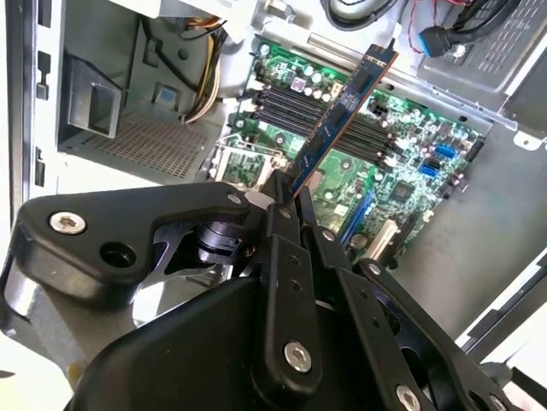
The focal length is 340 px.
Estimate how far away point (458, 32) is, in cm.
25.5
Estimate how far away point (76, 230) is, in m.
0.068
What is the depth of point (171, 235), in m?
0.091
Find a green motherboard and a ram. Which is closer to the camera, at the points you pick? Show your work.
Green motherboard: at (410, 128), depth ≈ 33.8 cm
Ram: at (341, 110), depth ≈ 14.4 cm
Comparison: 14.4 < 33.8
Answer: ram
